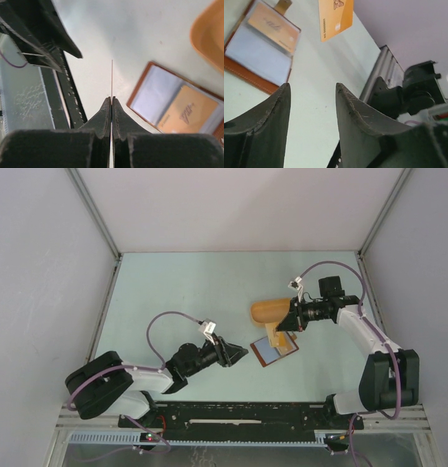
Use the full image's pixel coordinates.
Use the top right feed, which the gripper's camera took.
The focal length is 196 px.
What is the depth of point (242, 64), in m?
0.251
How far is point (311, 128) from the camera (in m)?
0.300
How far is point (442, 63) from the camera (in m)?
0.381
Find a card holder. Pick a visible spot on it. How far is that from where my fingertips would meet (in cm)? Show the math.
Where the fingertips would meet: pixel (312, 87), depth ≈ 14.9 cm
Card holder: pixel (240, 68), depth ≈ 25.1 cm
Forward = object depth - fingertip depth = 25.1 - 14.9 = 10.2 cm
Right of the fingertips ≈ -9.4 cm
Down from the fingertips ≈ -1.2 cm
Straight-line distance = √(forward² + right² + down²) = √(10.2² + (-9.4)² + (-1.2)²) = 13.9 cm
